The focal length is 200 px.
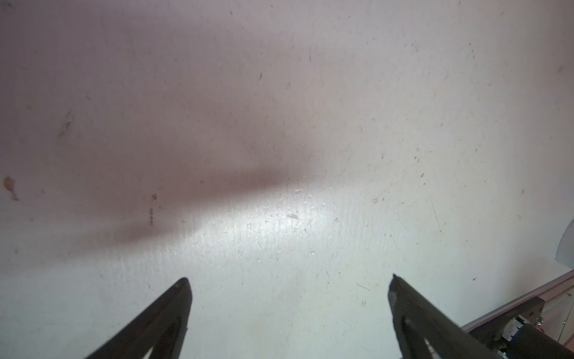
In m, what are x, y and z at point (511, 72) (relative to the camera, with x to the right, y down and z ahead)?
(0.220, -0.096, 0.195)

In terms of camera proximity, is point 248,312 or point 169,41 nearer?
point 169,41

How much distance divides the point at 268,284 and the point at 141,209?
99mm

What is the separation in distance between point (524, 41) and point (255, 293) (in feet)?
1.064

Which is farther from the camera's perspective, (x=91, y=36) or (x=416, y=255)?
(x=416, y=255)

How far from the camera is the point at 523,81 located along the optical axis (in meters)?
0.204

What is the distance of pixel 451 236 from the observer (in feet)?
0.731

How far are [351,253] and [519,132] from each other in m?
0.236

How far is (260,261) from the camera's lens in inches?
5.70

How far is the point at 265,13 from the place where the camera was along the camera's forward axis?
0.360 ft

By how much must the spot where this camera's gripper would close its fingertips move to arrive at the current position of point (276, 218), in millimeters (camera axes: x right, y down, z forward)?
(-7, -23, 46)

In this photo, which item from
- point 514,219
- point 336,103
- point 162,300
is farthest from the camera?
point 514,219

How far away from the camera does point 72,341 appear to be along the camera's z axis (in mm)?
113

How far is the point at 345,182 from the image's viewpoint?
6.11 inches

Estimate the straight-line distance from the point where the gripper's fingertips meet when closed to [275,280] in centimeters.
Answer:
6.3

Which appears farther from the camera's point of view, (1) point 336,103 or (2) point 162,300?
(1) point 336,103

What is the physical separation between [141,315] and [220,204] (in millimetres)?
63

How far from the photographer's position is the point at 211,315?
0.463ft

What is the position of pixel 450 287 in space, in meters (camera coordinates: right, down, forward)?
(0.203, 0.128, 0.248)

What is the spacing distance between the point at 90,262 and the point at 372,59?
0.206 m

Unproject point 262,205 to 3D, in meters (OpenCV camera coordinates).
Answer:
(-0.016, 0.018, 0.135)

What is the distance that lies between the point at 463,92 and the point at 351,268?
0.583 feet

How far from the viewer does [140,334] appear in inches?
2.53

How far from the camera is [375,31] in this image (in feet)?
0.443

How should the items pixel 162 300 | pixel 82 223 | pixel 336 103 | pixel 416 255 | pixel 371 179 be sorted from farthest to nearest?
1. pixel 416 255
2. pixel 371 179
3. pixel 336 103
4. pixel 82 223
5. pixel 162 300

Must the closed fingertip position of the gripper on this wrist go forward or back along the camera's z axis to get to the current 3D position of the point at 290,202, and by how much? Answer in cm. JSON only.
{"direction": "forward", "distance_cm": 4.7}

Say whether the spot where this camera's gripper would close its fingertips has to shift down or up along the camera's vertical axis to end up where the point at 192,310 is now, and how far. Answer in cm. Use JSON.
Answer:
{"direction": "down", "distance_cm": 3.4}
